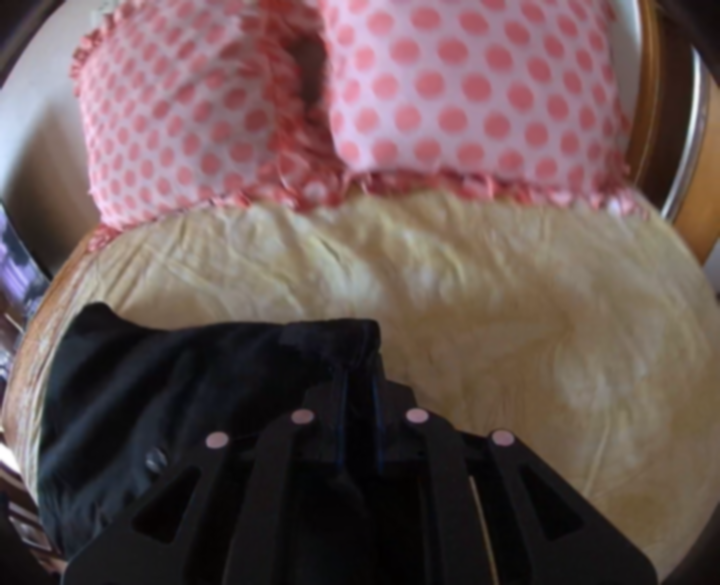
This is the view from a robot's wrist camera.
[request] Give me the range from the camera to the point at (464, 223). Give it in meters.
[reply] 0.245m.
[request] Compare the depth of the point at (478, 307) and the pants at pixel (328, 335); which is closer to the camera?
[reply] The pants at pixel (328, 335).
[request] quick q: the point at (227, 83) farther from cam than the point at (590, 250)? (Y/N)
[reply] Y.
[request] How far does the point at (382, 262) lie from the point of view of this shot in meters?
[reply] 0.220m.
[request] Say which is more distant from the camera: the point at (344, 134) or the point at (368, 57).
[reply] The point at (344, 134).
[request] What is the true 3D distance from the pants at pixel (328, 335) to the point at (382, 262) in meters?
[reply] 0.105m.
